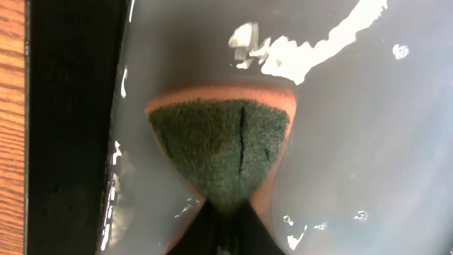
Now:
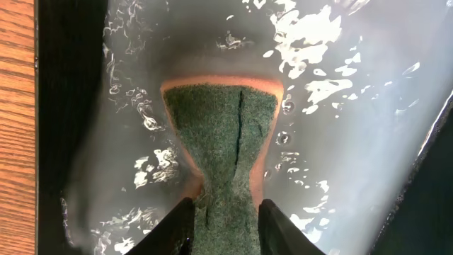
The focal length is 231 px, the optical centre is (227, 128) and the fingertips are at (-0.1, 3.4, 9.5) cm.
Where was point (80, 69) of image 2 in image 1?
[85, 62]
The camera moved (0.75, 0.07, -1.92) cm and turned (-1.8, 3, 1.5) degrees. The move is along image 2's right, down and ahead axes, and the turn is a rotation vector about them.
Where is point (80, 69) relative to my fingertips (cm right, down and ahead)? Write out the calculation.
In image 1: (85, 62)
Lens distortion: small
Without the rotation = (85, 62) rotated by (1.8, -3, -1.5) degrees = (64, 56)
Parallax in x = 64 - 80 = -16 px
Pixels from centre = 64 - 227 = -163 px
Depth = (focal length * move right - pixels from centre * move ahead) / parallax = (231 * 0.75 - (-163) * (-1.92)) / (-16) = (173.25 - 312.96) / (-16) = -139.71 / (-16) = 8.7 cm
Right of the camera = (x - centre x) * depth / focal length = (80 - 227) * 8.7 / 231 = -5.5 cm
Down from the camera = (y - centre y) * depth / focal length = (69 - 128) * 8.7 / 231 = -2.2 cm
Offset = (right, down, depth) - fingertips = (-5.5, -2.2, 8.7) - (-0.1, 3.4, 9.5) = (-5.4, -5.6, -0.8) cm
If I closed now, would that point be between the fingertips? no
